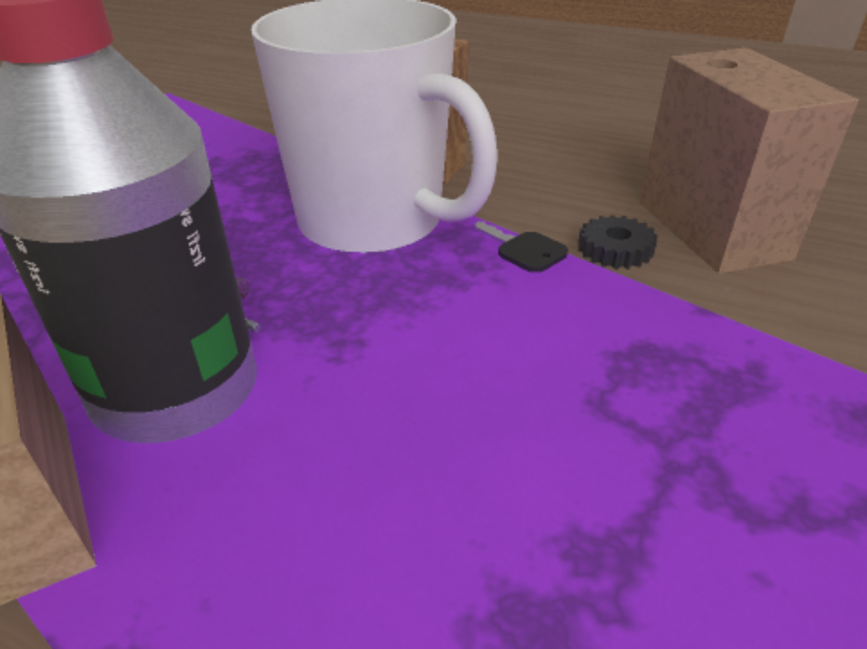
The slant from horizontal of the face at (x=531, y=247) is 0 deg.
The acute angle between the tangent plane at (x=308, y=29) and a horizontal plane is 86 deg.
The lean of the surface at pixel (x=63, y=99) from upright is 36 deg.
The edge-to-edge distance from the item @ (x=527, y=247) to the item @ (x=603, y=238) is 0.8 cm.
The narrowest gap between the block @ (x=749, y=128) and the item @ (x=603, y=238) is 1.6 cm.
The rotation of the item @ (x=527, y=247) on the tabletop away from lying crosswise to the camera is 47 deg.
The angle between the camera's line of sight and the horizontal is 37 deg.
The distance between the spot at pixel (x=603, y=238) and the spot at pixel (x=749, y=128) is 7.4 cm.
